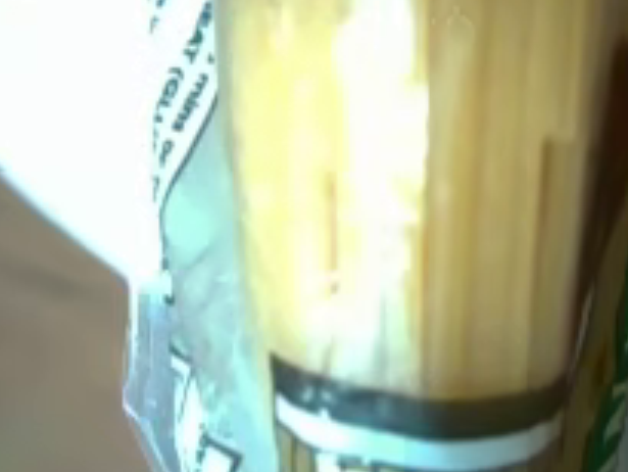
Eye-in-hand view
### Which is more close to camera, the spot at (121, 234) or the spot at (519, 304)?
The spot at (519, 304)

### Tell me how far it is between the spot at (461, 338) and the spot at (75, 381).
0.200 m

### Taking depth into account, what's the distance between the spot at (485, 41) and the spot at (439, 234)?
0.012 m

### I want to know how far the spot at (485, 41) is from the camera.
0.056 m

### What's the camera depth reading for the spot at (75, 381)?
0.247 m

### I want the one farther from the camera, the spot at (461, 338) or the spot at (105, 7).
The spot at (105, 7)

